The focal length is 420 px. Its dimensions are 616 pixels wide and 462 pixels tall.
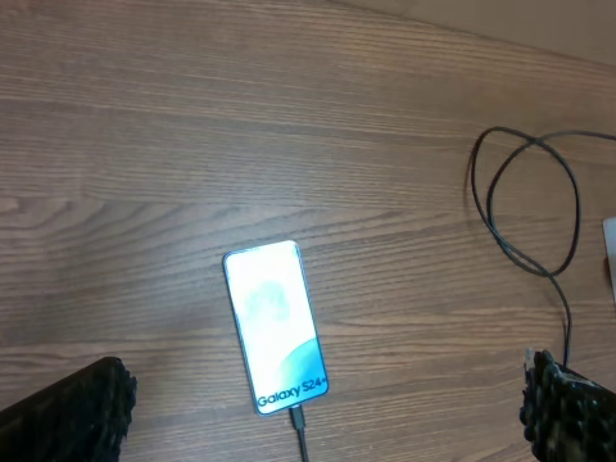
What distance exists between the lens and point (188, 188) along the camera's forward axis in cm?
41.4

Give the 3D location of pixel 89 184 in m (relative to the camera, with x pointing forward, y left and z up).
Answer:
(0.387, 0.197, 0.042)

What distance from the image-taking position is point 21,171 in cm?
37.1

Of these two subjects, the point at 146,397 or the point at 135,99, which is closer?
the point at 146,397

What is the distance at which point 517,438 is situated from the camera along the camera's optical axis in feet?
1.62

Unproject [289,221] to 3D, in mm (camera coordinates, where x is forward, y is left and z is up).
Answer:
(442, 19, 10)

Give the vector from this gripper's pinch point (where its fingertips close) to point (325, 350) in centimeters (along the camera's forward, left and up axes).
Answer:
(33.8, -1.4, -9.1)

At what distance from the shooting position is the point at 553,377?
8.3 cm

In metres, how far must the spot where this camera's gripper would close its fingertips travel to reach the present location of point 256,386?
0.33

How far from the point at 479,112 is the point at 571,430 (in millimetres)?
544

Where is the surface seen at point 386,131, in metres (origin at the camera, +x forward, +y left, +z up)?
(0.498, -0.095, 0.120)

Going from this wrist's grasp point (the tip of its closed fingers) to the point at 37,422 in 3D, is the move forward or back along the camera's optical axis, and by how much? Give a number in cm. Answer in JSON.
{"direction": "back", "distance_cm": 2.5}

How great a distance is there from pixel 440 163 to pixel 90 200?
1.278 ft

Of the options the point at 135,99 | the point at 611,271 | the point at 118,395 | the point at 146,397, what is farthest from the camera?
the point at 611,271

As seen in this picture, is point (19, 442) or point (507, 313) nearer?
point (19, 442)

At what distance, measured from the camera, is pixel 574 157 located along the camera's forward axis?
0.60 m

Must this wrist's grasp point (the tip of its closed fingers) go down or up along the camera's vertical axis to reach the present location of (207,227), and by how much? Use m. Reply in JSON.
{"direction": "up", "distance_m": 0.037}

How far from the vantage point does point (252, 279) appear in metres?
0.41

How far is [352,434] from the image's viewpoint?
1.405ft

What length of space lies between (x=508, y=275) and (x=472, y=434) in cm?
19.9

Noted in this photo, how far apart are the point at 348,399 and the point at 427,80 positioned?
40.0cm

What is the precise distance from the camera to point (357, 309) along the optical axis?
1.478ft

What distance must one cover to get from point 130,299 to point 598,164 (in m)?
0.67

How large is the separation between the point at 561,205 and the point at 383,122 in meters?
0.30

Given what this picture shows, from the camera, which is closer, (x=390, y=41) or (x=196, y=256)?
(x=196, y=256)

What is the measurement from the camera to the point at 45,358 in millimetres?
356

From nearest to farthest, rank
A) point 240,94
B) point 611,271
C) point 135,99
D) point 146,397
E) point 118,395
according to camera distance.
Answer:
point 118,395, point 146,397, point 135,99, point 240,94, point 611,271
